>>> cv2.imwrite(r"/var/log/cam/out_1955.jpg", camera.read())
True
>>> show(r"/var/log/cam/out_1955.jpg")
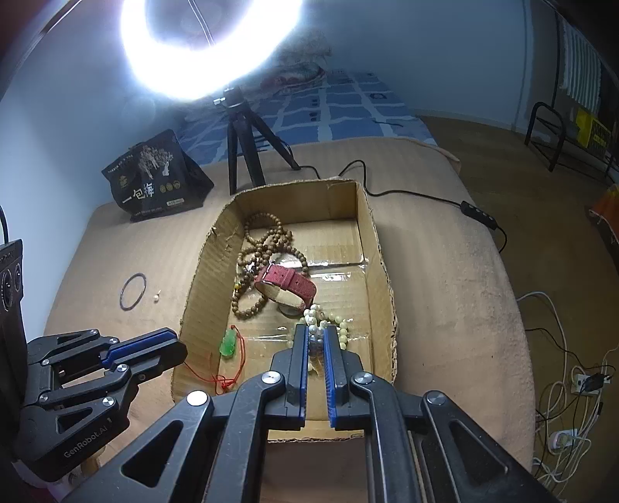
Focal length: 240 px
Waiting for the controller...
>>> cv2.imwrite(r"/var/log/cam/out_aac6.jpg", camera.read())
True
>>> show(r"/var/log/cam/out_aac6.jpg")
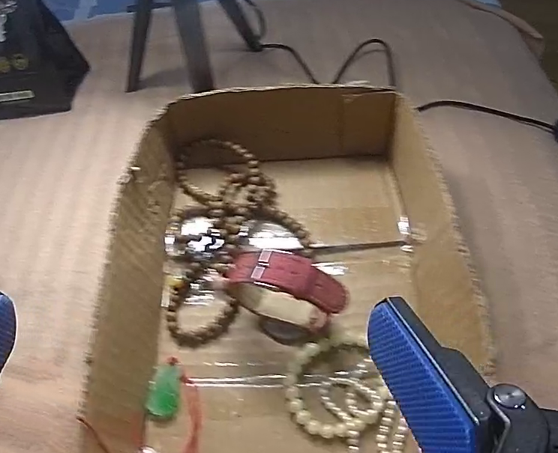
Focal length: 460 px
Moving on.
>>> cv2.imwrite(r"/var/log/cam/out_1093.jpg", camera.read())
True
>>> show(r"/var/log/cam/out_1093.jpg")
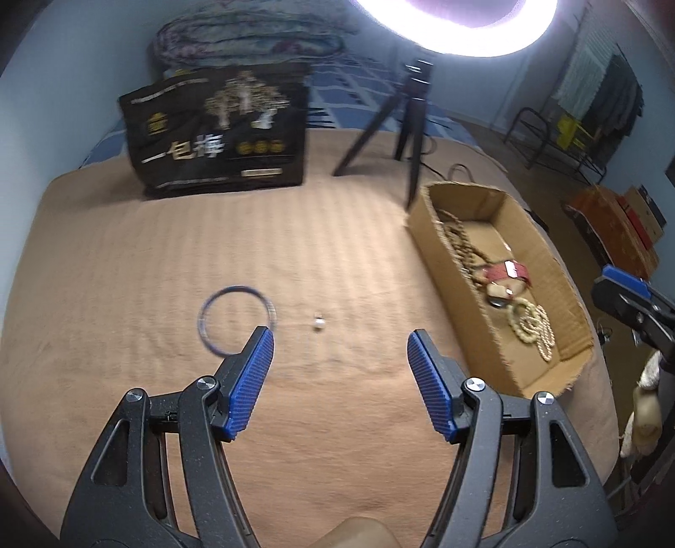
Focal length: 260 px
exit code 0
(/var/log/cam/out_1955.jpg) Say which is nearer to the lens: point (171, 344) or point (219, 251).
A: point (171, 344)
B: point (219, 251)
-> A
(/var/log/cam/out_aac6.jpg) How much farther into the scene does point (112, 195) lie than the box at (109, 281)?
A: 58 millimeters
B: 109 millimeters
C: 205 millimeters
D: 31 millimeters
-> B
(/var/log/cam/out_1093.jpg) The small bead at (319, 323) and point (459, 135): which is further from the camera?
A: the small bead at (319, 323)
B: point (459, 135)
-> B
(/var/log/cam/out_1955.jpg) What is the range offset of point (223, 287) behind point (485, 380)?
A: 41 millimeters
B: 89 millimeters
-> B
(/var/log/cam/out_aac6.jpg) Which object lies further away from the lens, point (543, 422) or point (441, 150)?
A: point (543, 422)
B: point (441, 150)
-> B
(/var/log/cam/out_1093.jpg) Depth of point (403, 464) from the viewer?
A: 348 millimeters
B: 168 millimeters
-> B
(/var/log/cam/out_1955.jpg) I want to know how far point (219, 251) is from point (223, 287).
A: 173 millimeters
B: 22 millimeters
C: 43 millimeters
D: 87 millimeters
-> C
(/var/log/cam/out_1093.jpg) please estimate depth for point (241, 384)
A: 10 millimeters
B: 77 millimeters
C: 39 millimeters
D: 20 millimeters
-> B
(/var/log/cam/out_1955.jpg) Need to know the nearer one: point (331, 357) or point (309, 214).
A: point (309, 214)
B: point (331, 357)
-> B
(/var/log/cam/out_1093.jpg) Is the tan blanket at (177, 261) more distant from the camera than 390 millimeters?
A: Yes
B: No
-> B
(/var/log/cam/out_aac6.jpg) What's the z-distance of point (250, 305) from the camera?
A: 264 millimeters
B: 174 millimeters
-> A
